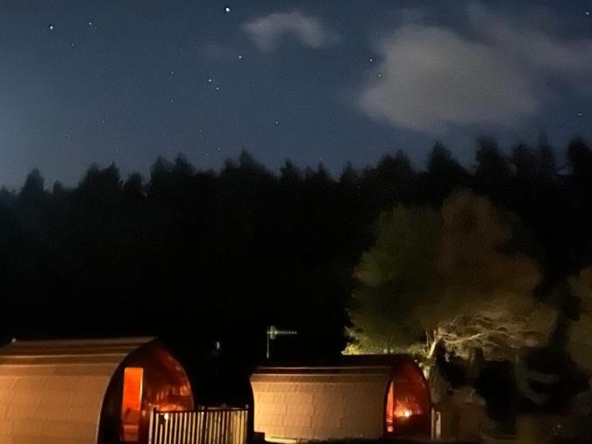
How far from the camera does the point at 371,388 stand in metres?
21.8

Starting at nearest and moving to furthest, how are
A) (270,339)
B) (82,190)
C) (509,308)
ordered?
(509,308) → (270,339) → (82,190)

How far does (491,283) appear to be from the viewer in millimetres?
27109

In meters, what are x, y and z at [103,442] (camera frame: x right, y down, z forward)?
(-3.34, 3.82, 18.53)

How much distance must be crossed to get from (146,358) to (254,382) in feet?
14.0

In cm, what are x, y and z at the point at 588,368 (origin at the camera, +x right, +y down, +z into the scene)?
(825, 412, 2984)

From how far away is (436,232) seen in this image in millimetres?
28213

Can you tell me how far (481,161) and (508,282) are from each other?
21242mm

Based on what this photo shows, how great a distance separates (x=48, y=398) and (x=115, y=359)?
149 cm

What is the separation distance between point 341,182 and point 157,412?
1106 inches

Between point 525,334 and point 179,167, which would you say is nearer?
point 525,334

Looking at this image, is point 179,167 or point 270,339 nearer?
point 270,339

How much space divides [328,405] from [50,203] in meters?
27.3

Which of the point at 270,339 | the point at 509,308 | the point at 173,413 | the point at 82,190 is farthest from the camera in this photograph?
the point at 82,190

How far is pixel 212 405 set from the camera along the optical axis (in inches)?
987

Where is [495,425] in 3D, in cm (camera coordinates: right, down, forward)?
(489, 496, 2591)

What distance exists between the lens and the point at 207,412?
19.6m

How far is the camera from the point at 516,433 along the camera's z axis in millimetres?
24766

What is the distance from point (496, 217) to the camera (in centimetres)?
2834

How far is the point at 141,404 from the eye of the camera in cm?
2045

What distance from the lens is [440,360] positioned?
30.2 m

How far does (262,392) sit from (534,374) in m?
11.2

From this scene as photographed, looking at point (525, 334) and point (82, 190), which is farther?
point (82, 190)
